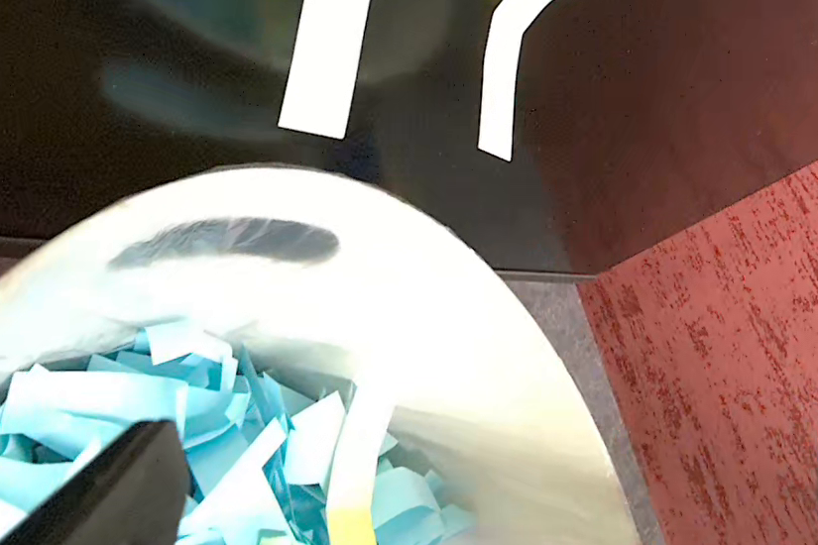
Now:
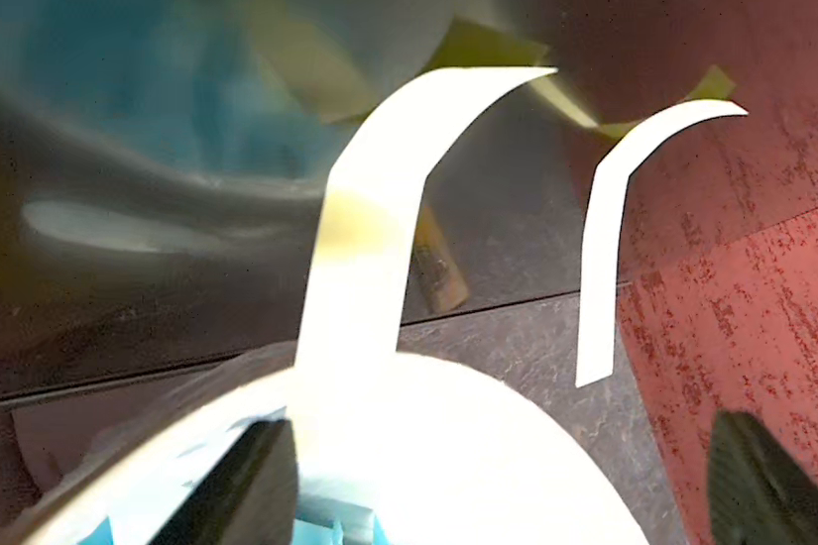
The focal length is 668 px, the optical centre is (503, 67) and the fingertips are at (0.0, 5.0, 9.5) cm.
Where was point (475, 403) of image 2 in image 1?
[411, 239]
